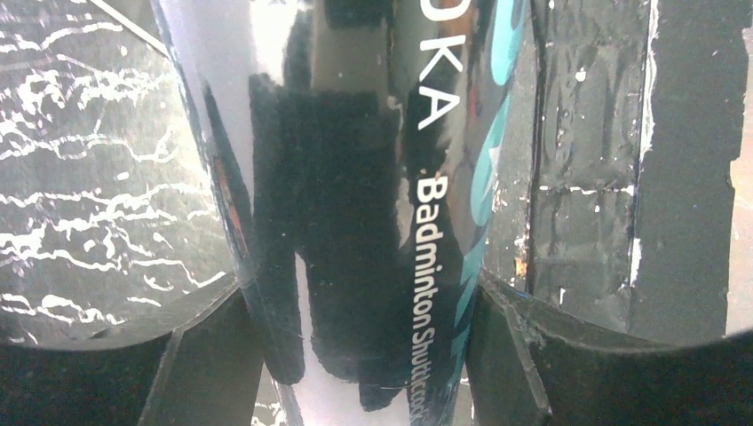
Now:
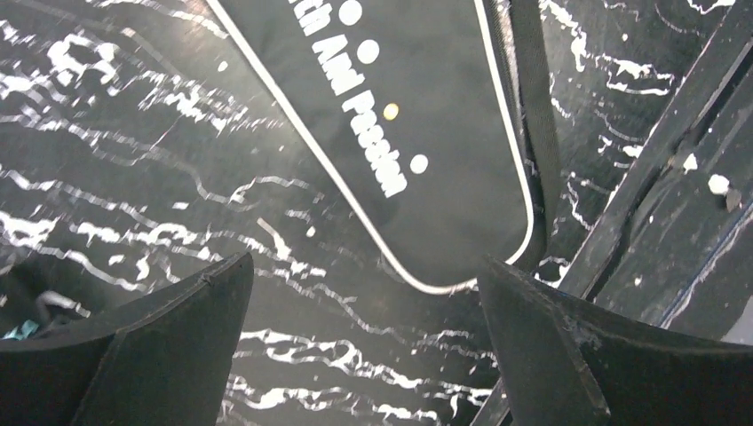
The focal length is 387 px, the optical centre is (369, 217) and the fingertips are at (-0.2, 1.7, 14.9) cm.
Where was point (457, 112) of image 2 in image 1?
out of view
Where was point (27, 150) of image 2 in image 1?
[18, 175]
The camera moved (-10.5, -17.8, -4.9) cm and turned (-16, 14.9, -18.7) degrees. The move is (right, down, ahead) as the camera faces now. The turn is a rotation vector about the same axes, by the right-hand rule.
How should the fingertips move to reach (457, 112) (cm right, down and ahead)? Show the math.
Match in image 1: out of view, so can't triangulate
Depth by eye ≈ 24.6 cm
Right of the camera = (x − centre x) × depth ÷ focal length = (457 − 369) × 24.6 ÷ 387 = 5.6 cm
Down from the camera = (y − centre y) × depth ÷ focal length = (112 − 217) × 24.6 ÷ 387 = -6.7 cm
From the fingertips = (right, down, depth) − fingertips = (5.6, -6.7, 24.6) − (-0.2, 1.7, 14.9) = (5.8, -8.4, 9.7) cm
Between the fingers? no
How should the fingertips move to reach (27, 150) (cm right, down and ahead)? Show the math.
Match in image 1: (18, 175)
Lens distortion: small
Corrected for the turn = (18, 175) rotated by (16, -14.9, 18.7) degrees = (-236, -183)
Disparity in y = -183 − 150 = -333 px
Pixels from centre = -183 − 217 = -400 px
Depth = (focal length × move down − pixels from centre × move ahead) ÷ disparity = (387 × (-17.8) − (-400) × (-4.9)) ÷ (-333) = (-6888.6 − 1960) ÷ (-333) = -8848.6 ÷ (-333) = 26.6 cm
Right of the camera ≈ -23.9 cm
Down from the camera ≈ -4.7 cm
From the fingertips = (right, down, depth) − fingertips = (-23.9, -4.7, 26.6) − (-0.2, 1.7, 14.9) = (-23.7, -6.4, 11.7) cm
Between the fingers? no
